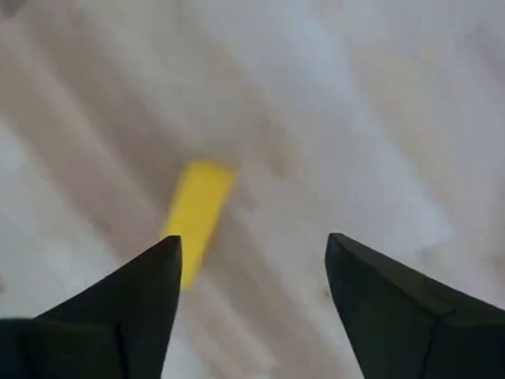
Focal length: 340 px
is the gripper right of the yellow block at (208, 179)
yes

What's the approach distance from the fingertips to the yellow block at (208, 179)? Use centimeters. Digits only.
7.2

